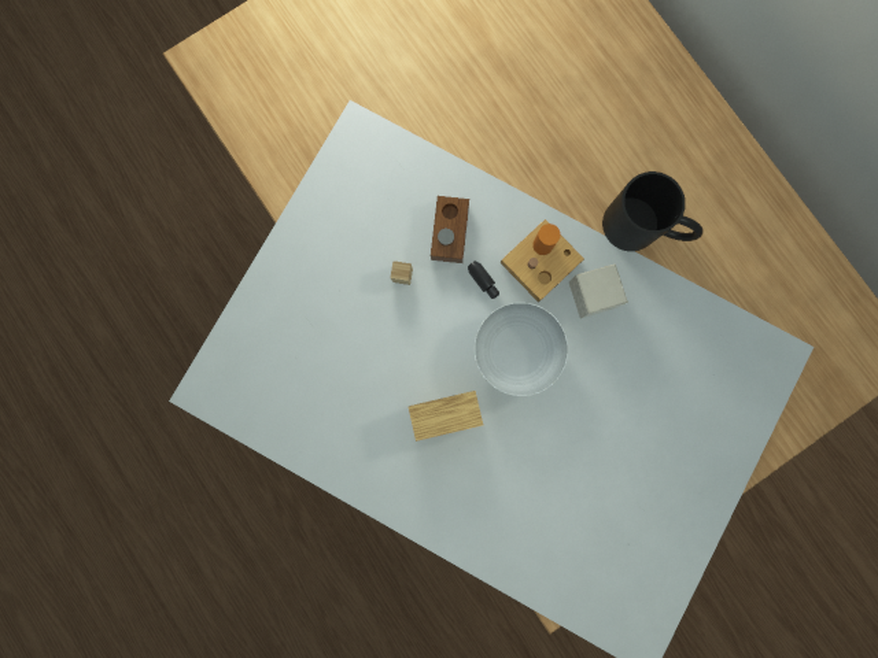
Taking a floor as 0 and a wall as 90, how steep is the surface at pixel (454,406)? ~0°
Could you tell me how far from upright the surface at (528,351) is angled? ~90°
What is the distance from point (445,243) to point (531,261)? ~103 millimeters
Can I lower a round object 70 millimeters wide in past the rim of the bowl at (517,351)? Yes
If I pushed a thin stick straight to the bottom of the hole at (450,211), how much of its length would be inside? ~11 millimeters
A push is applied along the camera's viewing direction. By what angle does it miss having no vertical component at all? ~84°
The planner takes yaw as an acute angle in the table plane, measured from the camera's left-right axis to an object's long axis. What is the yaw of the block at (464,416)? ~13°
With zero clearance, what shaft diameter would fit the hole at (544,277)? ~17 millimeters
